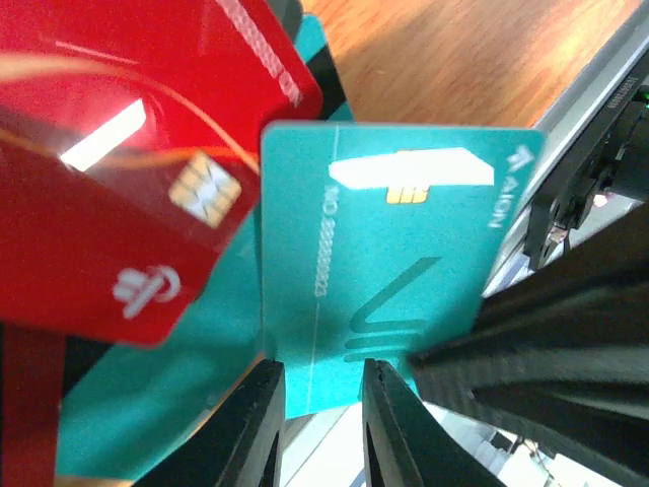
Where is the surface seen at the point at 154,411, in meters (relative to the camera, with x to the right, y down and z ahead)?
(-0.033, 0.034, 0.077)

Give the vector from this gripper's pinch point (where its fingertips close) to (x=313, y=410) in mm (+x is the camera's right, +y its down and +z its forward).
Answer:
(-3, 16, 20)

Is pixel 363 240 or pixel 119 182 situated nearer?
pixel 119 182

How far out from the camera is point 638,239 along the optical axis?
0.289 feet

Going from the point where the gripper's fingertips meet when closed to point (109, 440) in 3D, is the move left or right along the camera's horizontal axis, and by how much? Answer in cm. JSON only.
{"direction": "left", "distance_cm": 4.0}

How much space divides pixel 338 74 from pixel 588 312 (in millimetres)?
70

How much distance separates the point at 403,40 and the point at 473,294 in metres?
0.06

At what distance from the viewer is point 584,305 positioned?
83 mm

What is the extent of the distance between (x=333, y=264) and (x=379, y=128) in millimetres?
29

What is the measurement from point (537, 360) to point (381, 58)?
73 mm

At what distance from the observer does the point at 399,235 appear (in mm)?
83

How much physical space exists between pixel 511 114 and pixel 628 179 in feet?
0.48

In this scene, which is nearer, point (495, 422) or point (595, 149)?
point (495, 422)

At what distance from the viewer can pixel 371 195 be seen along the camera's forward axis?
7.5 centimetres

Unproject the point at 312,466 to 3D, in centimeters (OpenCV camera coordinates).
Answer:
(-0.3, 8.6, 15.1)

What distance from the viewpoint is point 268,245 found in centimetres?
7.6

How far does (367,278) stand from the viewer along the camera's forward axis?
8.8 centimetres

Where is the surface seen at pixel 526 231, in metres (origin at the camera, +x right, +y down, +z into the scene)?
(0.117, -0.005, 0.224)

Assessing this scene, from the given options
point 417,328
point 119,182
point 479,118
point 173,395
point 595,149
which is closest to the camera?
point 119,182

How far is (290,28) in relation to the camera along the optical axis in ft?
0.20

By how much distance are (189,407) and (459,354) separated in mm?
65

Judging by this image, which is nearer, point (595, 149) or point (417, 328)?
point (417, 328)

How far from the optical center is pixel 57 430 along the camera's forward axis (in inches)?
2.47

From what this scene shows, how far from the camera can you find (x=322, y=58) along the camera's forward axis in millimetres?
69

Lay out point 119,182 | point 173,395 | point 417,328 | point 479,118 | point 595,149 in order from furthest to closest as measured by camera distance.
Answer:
point 595,149 → point 479,118 → point 417,328 → point 173,395 → point 119,182

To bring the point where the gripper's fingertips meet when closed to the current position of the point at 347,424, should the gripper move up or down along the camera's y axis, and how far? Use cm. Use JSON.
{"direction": "down", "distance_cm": 3.9}

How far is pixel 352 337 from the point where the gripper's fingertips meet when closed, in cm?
1.3
